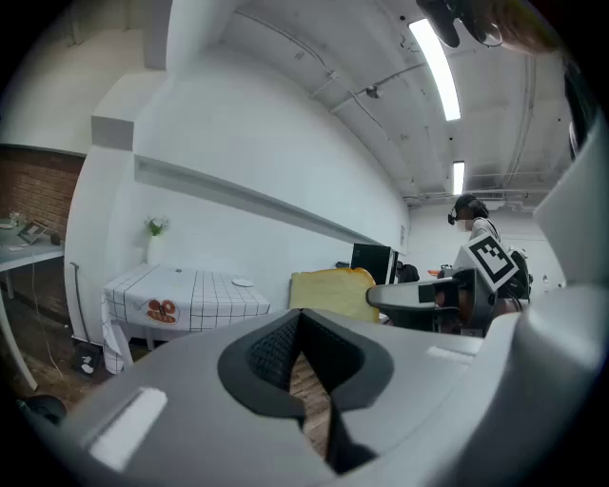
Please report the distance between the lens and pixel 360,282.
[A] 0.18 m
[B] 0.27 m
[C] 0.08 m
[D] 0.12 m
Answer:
A
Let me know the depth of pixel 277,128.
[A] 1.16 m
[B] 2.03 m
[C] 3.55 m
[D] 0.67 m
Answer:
A
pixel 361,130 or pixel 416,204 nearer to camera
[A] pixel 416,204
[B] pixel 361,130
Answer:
B
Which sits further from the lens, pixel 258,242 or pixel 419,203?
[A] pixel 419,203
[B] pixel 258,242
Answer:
A
